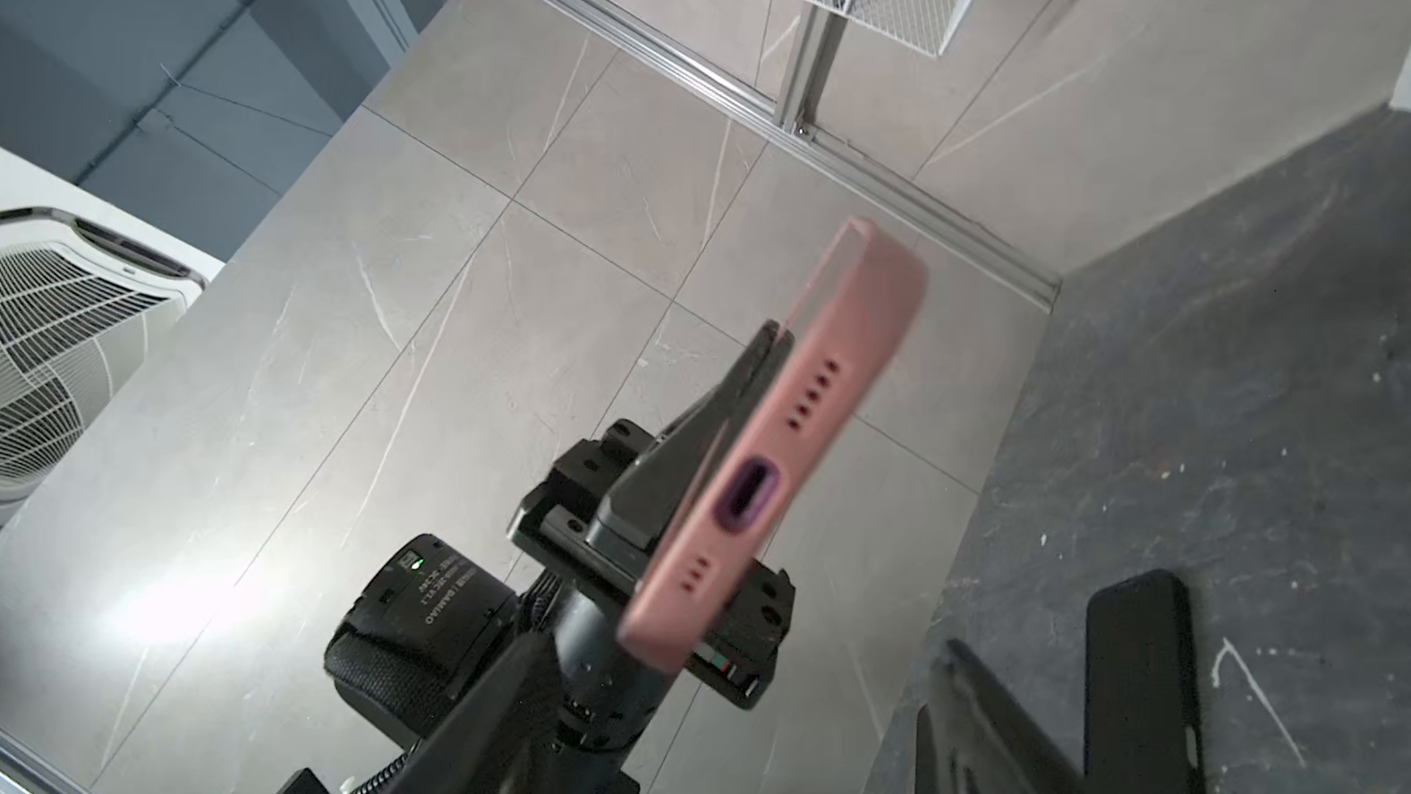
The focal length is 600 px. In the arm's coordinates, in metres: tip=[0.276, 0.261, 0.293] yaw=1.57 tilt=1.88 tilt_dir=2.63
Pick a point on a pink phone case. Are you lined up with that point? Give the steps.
Pink phone case: pixel (715, 537)
Spot straight below the gripper: below the image
Gap right in the image ≈ 0.016 m
Gap up in the image ≈ -0.015 m (measured parallel to the ground, though from here the point appears above the landing spot)
Image right, in the arm's axes = (cos(yaw), sin(yaw)) = (cos(1.57), sin(1.57)) = (0.001, 1.000)
Image up, in the arm's axes = (-sin(yaw), cos(yaw)) = (-1.000, 0.001)
Move = gap right * image right + gap up * image up = 0.016 * (0.001, 1.000) + (-0.015) * (-1.000, 0.001) = (0.015, 0.016) m
New position = tip + move = (0.276, 0.261) + (0.015, 0.016) = (0.291, 0.277) m
Distance to move = sqrt(0.015^2 + 0.016^2) = 0.022 m
Lined up (within 0.02 m)? 0.022 >= 0.02, so no
